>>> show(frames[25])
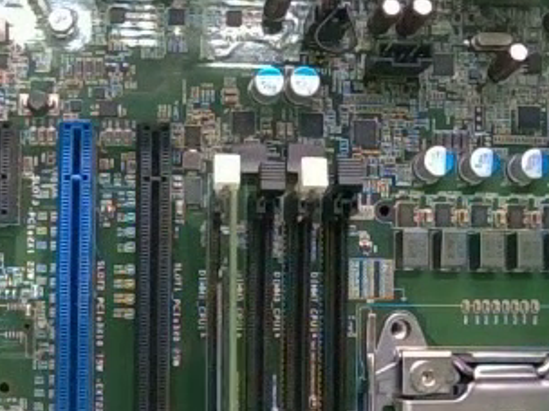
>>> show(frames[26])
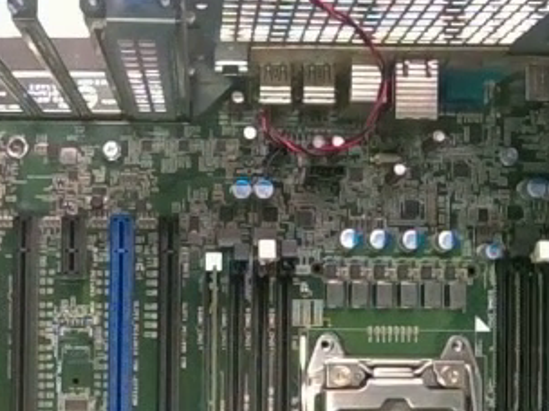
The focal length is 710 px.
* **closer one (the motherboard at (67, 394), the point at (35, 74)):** The point at (35, 74)
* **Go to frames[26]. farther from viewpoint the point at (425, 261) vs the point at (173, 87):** The point at (425, 261)
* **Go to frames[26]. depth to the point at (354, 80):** 0.292 metres
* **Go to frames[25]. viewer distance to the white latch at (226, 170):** 0.177 metres
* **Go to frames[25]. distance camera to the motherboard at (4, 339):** 0.181 metres
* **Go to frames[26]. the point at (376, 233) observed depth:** 0.305 metres
